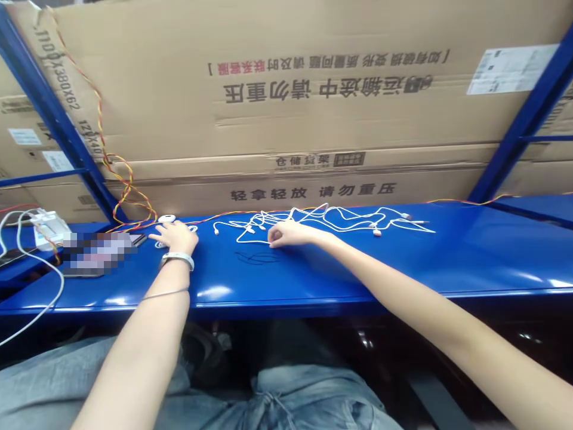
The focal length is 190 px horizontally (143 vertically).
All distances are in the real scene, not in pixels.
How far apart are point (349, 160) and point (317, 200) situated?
0.556ft

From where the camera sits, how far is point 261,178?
0.53 m

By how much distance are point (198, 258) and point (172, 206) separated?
12.16 inches

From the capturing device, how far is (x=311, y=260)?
366 mm

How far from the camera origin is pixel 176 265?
11.28 inches

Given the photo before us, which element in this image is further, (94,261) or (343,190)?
(343,190)

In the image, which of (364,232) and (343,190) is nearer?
(364,232)

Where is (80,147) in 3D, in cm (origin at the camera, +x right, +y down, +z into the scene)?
(-54.2, -23.9, 41.3)

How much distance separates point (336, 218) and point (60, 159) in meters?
0.81

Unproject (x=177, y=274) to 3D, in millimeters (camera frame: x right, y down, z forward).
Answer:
(-172, 124, 275)

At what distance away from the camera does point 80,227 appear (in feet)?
1.71

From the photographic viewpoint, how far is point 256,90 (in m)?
0.40

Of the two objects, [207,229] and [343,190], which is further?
[343,190]

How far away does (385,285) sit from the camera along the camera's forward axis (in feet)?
0.90

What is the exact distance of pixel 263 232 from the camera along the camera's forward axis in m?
0.48

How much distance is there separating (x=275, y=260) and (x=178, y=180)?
1.299 feet

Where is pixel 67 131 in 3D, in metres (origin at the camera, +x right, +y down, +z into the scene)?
(-0.543, -0.277, 0.384)

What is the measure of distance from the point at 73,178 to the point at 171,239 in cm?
41.9

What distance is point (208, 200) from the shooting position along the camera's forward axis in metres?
0.56

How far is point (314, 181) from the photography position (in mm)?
564

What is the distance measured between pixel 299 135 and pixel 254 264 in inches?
16.15
